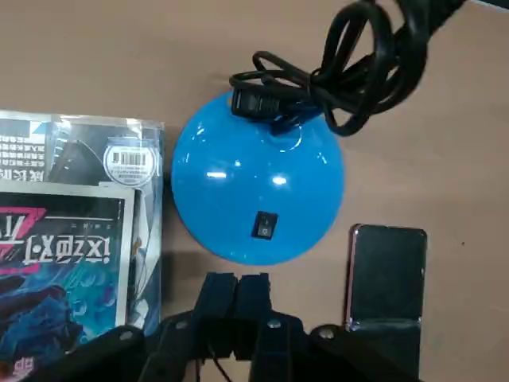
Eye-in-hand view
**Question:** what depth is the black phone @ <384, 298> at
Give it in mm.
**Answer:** 268 mm

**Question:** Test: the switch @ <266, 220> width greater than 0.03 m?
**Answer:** no

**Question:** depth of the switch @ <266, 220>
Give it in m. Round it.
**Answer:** 0.21 m

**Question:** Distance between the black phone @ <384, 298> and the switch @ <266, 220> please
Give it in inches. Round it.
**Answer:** 5 in

